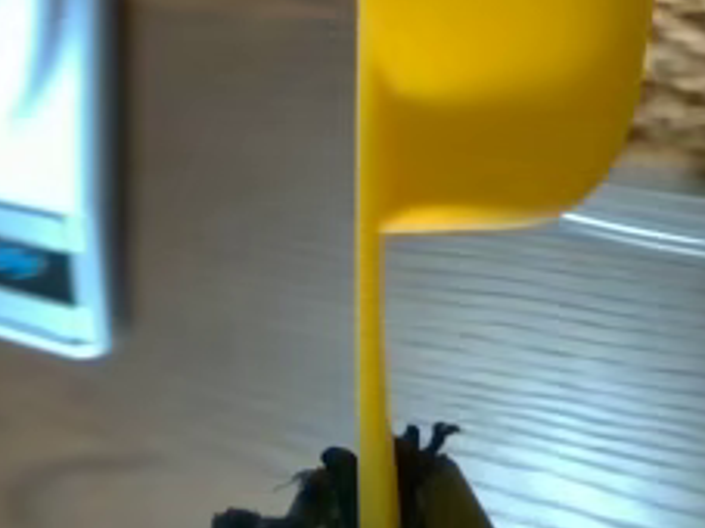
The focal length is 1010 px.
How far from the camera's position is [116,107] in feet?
1.239

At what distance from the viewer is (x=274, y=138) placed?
352mm

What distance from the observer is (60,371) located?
0.428m

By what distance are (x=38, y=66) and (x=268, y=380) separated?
0.463 feet

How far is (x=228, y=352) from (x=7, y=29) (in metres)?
0.142

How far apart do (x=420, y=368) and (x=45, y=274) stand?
5.96 inches

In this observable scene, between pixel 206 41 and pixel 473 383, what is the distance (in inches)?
5.94

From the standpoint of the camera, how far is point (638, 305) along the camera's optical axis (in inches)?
12.34

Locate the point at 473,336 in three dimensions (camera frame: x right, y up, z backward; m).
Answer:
(0.041, -0.024, -0.341)

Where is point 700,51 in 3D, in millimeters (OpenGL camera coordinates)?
(83, 51, -236)

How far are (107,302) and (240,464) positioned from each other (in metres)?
0.081

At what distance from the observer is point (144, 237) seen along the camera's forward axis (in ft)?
1.278

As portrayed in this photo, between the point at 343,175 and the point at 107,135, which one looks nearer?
the point at 343,175

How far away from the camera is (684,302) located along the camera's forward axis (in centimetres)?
30.7

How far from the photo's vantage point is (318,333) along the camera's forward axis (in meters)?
0.367

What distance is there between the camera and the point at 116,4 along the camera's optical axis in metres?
0.365

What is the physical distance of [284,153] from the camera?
0.352 meters

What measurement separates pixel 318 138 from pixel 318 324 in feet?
0.223

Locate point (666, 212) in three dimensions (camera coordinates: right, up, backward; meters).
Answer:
(0.072, 0.012, -0.231)

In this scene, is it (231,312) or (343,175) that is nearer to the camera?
(343,175)

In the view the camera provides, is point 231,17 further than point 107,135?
No
